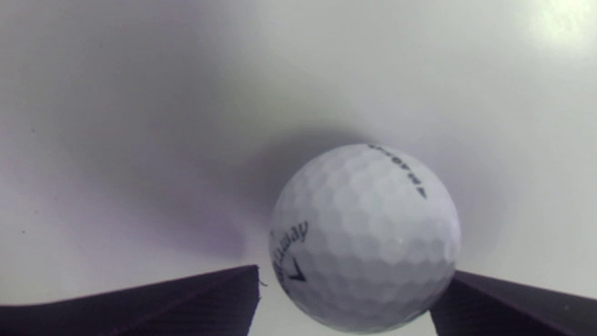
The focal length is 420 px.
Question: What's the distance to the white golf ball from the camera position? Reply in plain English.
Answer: About 9.5 cm from the camera.

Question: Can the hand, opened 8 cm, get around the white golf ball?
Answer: Yes

